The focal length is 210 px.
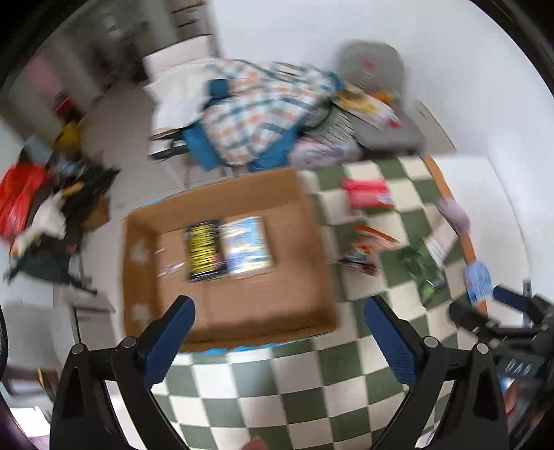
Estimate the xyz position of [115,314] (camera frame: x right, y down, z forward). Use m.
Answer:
(-1.098, 0.530, 1.039)

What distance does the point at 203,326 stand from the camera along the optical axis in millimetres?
337

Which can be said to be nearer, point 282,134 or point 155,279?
point 155,279

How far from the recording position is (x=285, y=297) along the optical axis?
348mm

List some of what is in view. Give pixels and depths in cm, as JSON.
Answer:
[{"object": "grey cushion", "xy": [370, 65], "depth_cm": 71.8}, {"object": "green packet", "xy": [426, 270], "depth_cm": 30.8}, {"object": "black-and-yellow packet", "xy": [204, 251], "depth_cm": 36.6}, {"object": "multicoloured packet", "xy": [366, 249], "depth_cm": 33.0}, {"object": "green-and-white checked table", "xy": [277, 380], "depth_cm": 30.7}, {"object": "plaid cloth", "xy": [262, 110], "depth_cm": 74.5}]

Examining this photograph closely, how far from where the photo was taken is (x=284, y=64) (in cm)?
77.0

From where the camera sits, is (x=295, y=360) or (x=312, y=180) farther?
(x=312, y=180)

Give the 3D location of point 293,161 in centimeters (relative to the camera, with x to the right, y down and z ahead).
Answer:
(6.6, -34.4, 94.3)

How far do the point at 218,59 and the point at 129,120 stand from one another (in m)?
1.855

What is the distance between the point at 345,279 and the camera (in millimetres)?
358

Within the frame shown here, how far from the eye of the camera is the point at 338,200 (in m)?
0.409

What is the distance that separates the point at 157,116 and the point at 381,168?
43.28 inches

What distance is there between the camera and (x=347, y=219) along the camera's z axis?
39.5cm

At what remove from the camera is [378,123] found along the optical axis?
803mm

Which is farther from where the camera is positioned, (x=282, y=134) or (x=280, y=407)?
(x=282, y=134)

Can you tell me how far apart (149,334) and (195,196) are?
29.4 centimetres

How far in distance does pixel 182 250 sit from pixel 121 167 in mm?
1766

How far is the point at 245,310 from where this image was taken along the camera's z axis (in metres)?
0.345
